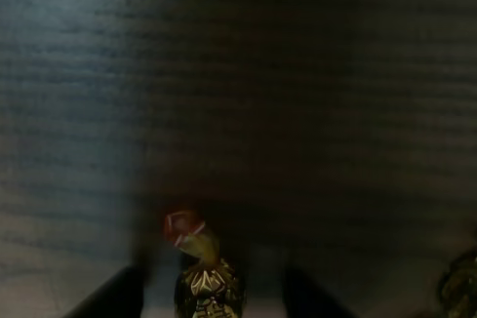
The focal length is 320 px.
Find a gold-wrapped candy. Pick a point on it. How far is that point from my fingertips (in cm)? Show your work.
Where the fingertips would meet: pixel (218, 268), depth ≈ 9.9 cm
Gold-wrapped candy: pixel (210, 297), depth ≈ 8.2 cm
Forward = object depth − fingertip depth = 8.2 − 9.9 = -1.7 cm
Right of the fingertips ≈ -0.2 cm
Down from the fingertips ≈ 0.2 cm
Straight-line distance = √(forward² + right² + down²) = √((-1.7)² + (-0.2)² + 0.2²) = 1.7 cm
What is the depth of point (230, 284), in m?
0.084
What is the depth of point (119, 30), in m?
0.067
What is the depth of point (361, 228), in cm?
8.9
